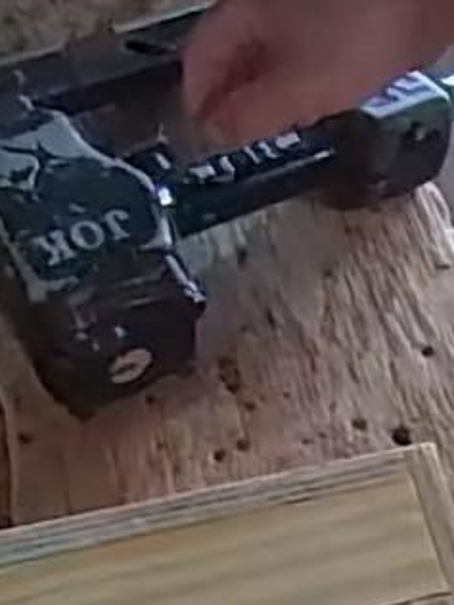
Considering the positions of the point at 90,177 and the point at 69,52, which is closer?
the point at 90,177

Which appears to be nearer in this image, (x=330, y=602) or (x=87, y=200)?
(x=330, y=602)

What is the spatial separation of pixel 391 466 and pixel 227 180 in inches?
7.36

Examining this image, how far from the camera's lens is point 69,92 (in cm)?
54.4

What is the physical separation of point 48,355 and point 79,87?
171mm

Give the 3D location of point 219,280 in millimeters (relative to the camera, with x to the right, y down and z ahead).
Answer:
(-4, -11, 535)

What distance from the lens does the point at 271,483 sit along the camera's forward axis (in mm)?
378

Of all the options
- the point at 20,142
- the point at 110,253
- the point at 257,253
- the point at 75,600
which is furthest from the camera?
the point at 257,253

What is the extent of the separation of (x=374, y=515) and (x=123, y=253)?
153mm

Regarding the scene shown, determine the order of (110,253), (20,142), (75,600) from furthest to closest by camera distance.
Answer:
(20,142)
(110,253)
(75,600)

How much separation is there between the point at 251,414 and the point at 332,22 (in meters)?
0.186

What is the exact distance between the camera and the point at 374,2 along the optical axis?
0.392 metres

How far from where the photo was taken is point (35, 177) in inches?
18.87

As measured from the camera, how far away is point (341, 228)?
558 millimetres

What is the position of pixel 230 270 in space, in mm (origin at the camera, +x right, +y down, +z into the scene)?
(2, -16, 541)

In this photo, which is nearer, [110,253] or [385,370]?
[110,253]

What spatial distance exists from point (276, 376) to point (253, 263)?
6.7cm

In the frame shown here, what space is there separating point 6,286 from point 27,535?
123 mm

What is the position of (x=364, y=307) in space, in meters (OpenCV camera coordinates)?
(0.069, 0.002, 0.527)

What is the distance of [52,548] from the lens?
36.5 centimetres

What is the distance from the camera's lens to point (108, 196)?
472 mm

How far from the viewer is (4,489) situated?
0.483 m

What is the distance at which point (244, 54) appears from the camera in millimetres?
436
